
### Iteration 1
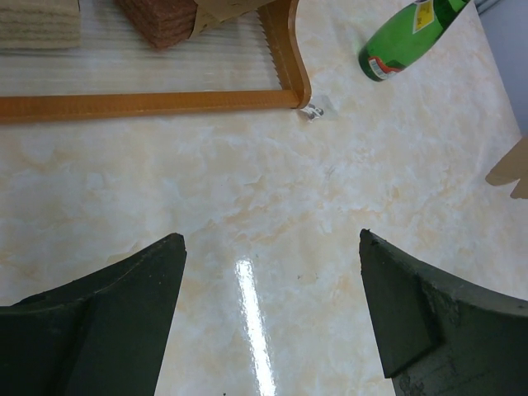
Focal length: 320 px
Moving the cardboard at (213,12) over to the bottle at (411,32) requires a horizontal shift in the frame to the right.

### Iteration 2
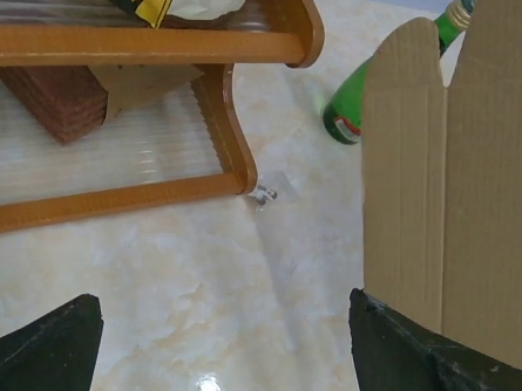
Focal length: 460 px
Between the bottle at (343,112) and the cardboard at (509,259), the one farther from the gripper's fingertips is the bottle.

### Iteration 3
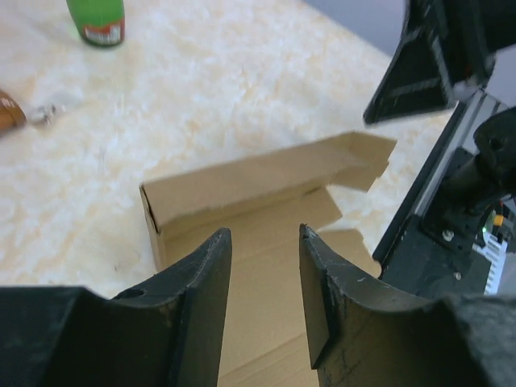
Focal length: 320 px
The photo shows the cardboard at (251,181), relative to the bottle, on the right.
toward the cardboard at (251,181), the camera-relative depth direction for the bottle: closer
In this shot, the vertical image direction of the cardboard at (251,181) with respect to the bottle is down.
